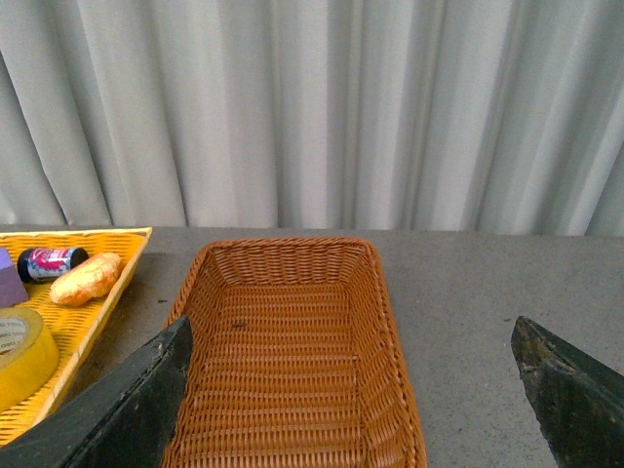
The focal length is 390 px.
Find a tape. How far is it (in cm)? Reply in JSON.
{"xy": [29, 351], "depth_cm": 39.1}
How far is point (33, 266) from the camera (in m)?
0.547
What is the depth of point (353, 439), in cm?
35.2
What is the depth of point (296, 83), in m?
0.604
